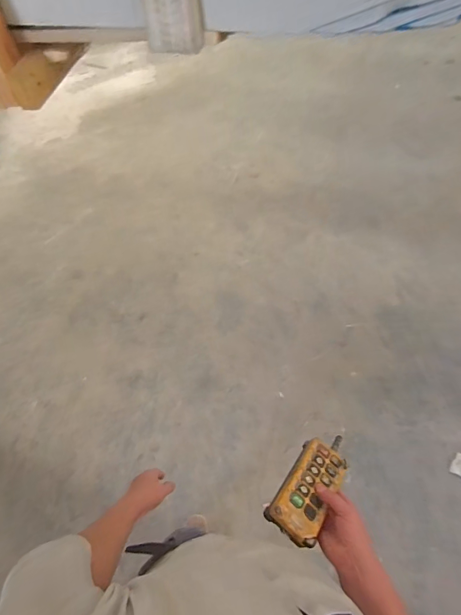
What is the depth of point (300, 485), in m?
0.566
